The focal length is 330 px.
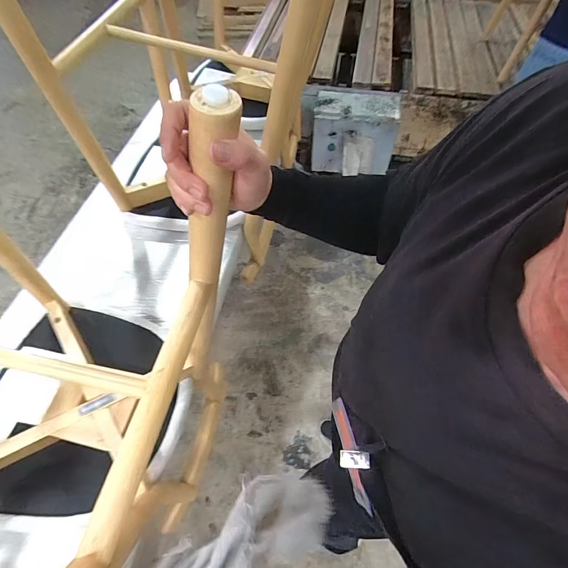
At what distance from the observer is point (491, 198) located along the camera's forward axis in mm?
225

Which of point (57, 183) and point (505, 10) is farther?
point (57, 183)

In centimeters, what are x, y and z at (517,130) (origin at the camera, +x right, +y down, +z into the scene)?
(15.2, -10.0, 21.5)

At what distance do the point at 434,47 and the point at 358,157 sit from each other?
639 mm

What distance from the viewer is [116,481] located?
30.1cm

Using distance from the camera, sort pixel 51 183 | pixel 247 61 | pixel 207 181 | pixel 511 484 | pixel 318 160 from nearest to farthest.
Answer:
pixel 511 484 < pixel 207 181 < pixel 247 61 < pixel 318 160 < pixel 51 183

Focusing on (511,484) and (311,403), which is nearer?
(511,484)

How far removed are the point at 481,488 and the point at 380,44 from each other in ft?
6.031

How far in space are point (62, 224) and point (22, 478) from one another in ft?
6.175

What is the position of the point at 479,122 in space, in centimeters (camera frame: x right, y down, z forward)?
(14.9, -12.3, 25.1)

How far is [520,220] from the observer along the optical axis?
19.5cm

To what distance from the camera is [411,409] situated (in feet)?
0.771

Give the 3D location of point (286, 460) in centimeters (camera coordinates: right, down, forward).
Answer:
(1.1, 67.8, 126.9)

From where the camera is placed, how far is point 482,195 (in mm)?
231

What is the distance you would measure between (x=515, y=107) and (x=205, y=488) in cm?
140.0

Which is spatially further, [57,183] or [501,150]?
[57,183]

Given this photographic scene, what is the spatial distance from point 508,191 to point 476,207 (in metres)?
0.021

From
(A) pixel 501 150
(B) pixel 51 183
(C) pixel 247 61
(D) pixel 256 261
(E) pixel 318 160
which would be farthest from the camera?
(B) pixel 51 183

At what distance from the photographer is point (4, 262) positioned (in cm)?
60.8

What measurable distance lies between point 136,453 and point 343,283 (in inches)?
55.90

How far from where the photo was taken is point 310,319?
5.131 feet

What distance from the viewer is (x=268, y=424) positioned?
1332mm

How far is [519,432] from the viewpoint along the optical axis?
6.74 inches
